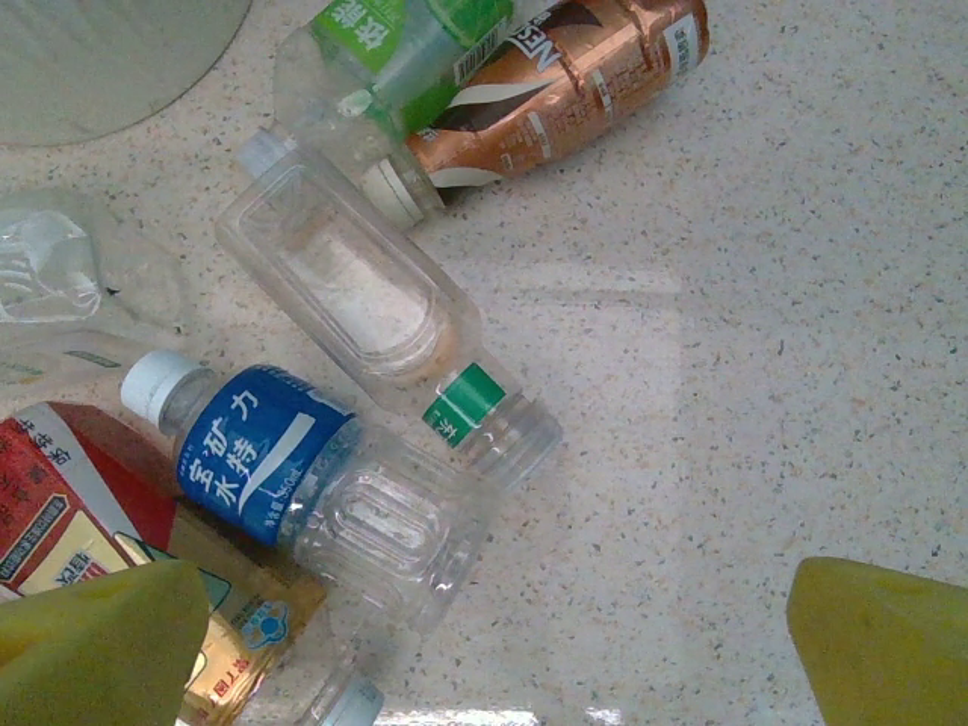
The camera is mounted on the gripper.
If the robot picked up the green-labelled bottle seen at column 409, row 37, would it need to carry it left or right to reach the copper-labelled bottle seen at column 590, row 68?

Right

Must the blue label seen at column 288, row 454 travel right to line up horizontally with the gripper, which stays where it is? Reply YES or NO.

YES

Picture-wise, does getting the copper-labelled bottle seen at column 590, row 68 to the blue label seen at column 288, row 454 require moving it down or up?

Down

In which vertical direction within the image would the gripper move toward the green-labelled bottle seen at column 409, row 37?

Up

